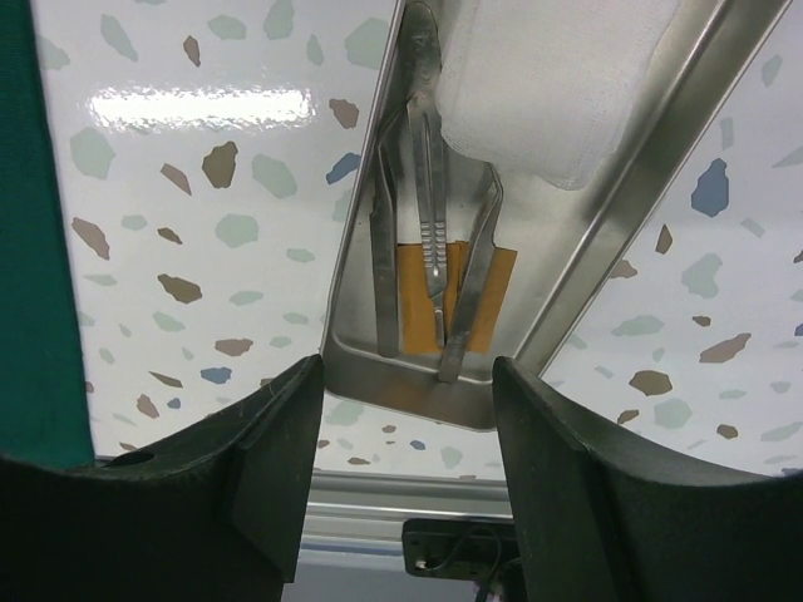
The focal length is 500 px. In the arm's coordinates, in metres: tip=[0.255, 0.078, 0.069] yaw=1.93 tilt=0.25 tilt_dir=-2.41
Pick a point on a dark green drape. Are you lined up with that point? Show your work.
Dark green drape: at (43, 398)
Where the gripper would land: (422, 264)
Error right in the picture: about -0.220 m
Error up in the picture: about -0.108 m
Picture right, in the arm's axes = (cos(yaw), sin(yaw)) = (cos(1.93), sin(1.93)) = (-0.352, 0.936)
Picture up, in the arm's axes = (-sin(yaw), cos(yaw)) = (-0.936, -0.352)
Move = error right * picture right + error up * picture up = -0.220 * (-0.352, 0.936) + (-0.108) * (-0.936, -0.352) = (0.179, -0.168) m
New position = tip + move = (0.255, 0.078) + (0.179, -0.168) = (0.434, -0.090) m
Distance to move = sqrt(0.179^2 + (-0.168)^2) = 0.245 m
Lined up (within 0.02 m)? 0.245 >= 0.02, so no
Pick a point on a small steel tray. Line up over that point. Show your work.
Small steel tray: at (570, 237)
Where the gripper would land: (422, 264)
Error right in the picture: about 0.056 m
Error up in the picture: about 0.013 m
Picture right, in the arm's axes = (cos(yaw), sin(yaw)) = (cos(1.93), sin(1.93)) = (-0.352, 0.936)
Picture up, in the arm's axes = (-sin(yaw), cos(yaw)) = (-0.936, -0.352)
Move = error right * picture right + error up * picture up = 0.056 * (-0.352, 0.936) + 0.013 * (-0.936, -0.352) = (-0.032, 0.048) m
New position = tip + move = (0.255, 0.078) + (-0.032, 0.048) = (0.223, 0.126) m
Distance to move = sqrt((-0.032)^2 + 0.048^2) = 0.058 m
Lined up before the move (within 0.02 m)? 0.058 >= 0.02, so no
